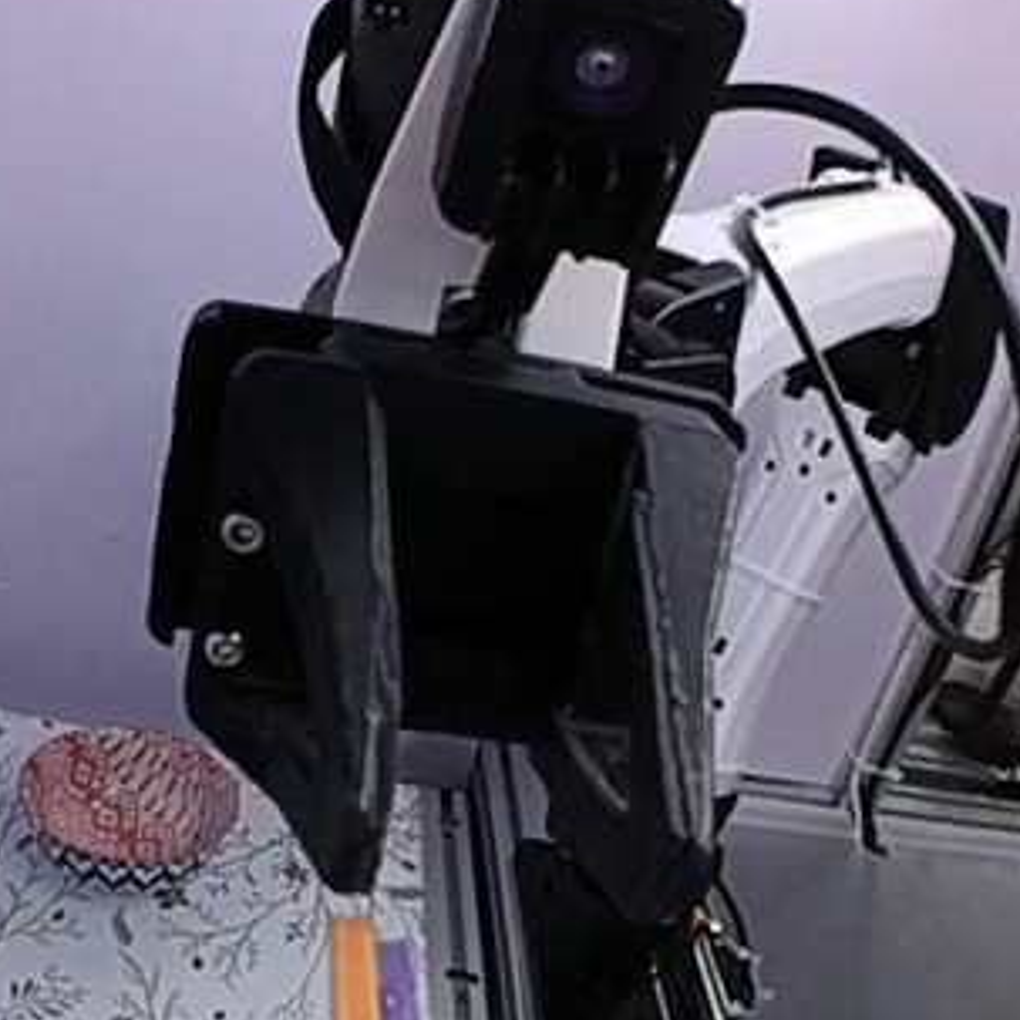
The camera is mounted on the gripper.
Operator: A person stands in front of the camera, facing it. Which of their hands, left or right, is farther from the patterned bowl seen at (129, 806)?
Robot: left
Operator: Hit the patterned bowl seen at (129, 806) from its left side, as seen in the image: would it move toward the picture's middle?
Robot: yes
